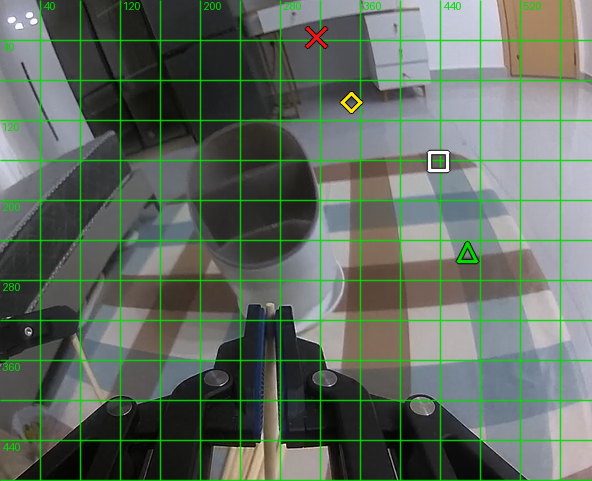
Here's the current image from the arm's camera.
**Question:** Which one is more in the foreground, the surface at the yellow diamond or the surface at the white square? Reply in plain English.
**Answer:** The surface at the white square, I think.

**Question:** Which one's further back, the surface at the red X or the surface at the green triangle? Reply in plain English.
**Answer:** The farther one is the surface at the red X.

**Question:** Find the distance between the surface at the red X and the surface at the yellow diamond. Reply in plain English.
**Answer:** approx 57.9 centimeters

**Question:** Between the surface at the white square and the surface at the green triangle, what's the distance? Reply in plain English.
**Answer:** I'd say 21.8 centimeters.

